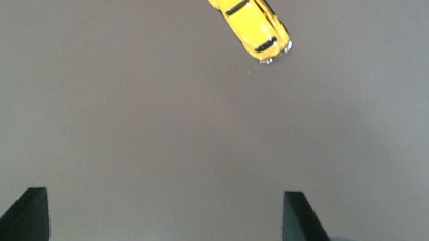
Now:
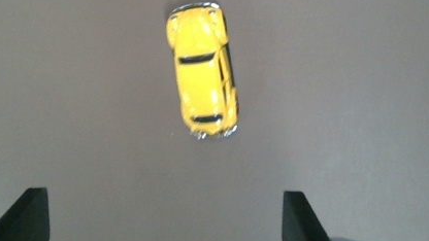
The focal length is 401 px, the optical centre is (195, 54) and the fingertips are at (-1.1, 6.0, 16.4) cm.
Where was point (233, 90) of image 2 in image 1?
[275, 16]
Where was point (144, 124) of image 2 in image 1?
[225, 73]
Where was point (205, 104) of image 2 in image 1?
[260, 36]
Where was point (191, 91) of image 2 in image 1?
[246, 31]
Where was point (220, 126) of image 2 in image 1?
[278, 46]
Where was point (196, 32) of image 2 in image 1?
out of view
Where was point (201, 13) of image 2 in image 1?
out of view
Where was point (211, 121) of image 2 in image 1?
[270, 45]
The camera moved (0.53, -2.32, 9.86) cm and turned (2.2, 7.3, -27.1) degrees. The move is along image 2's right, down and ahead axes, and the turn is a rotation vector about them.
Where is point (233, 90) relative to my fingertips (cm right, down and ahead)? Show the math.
In image 1: (275, 16)
Lens distortion: small
Corrected for the turn = (275, 16) rotated by (-2.2, -7.3, 27.1) degrees = (229, 60)
Disparity in y = 60 − 90 = -30 px
Pixels from centre = 60 − 54 = 6 px
Depth = (focal length × move down − pixels from centre × move ahead) / disparity = (401 × (-2.32) − 6 × 9.86) / (-30) = (-930.32 − 59.16) / (-30) = -989.48 / (-30) = 33.0 cm
Right of the camera = (x − centre x) × depth / focal length = (233 − 195) × 33.0 / 401 = 3.1 cm
Down from the camera = (y − centre y) × depth / focal length = (90 − 54) × 33.0 / 401 = 3.0 cm
Offset = (right, down, depth) − fingertips = (3.1, 3.0, 33.0) − (-1.1, 6.0, 16.4) = (4.2, -3.0, 16.6) cm
Between the fingers? no
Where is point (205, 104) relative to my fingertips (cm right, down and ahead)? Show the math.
In image 1: (260, 36)
Lens distortion: small
Corrected for the turn = (260, 36) rotated by (-2.2, -7.3, 27.1) degrees = (208, 70)
Disparity in y = 70 − 104 = -34 px
Pixels from centre = 70 − 54 = 16 px
Depth = (focal length × move down − pixels from centre × move ahead) / disparity = (401 × (-2.32) − 16 × 9.86) / (-34) = (-930.32 − 157.76) / (-34) = -1088.08 / (-34) = 32.0 cm
Right of the camera = (x − centre x) × depth / focal length = (205 − 195) × 32.0 / 401 = 0.8 cm
Down from the camera = (y − centre y) × depth / focal length = (104 − 54) × 32.0 / 401 = 4.0 cm
Offset = (right, down, depth) − fingertips = (0.8, 4.0, 32.0) − (-1.1, 6.0, 16.4) = (1.9, -2.0, 15.6) cm
Between the fingers? no
